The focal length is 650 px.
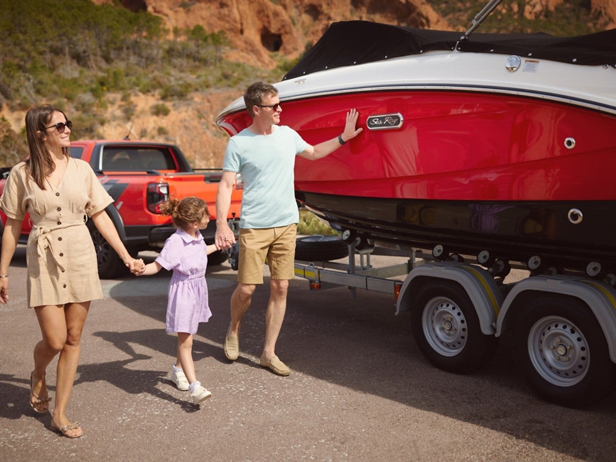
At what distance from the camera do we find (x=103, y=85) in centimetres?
4051

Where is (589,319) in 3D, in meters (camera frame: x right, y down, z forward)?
(1.67, 0.53, 3.88)

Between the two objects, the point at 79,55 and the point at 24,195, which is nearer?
the point at 24,195

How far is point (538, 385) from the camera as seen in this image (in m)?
4.15

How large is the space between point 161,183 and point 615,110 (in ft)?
18.2

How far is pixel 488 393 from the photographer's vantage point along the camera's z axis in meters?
4.28

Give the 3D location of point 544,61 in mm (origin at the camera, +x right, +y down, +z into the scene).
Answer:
(1535, -1101, 4240)

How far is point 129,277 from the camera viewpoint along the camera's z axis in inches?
341

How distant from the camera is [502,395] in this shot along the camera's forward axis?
424cm

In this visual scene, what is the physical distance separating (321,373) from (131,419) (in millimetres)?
1414

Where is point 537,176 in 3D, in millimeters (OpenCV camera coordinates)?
(1528, -365, 4342)

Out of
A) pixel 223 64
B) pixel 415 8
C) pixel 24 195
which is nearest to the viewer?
pixel 24 195

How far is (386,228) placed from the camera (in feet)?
18.3

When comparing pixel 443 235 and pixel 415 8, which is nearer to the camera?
pixel 443 235

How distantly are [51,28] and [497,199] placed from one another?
46.2 meters

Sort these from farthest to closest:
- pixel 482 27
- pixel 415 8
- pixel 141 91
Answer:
pixel 415 8, pixel 141 91, pixel 482 27

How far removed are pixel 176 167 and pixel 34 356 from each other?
6047 millimetres

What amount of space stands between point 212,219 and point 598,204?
205 inches

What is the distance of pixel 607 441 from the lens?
11.5 feet

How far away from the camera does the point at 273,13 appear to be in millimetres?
59219

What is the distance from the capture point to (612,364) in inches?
151

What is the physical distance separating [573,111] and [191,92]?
3937 cm

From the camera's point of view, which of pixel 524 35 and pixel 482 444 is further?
pixel 524 35
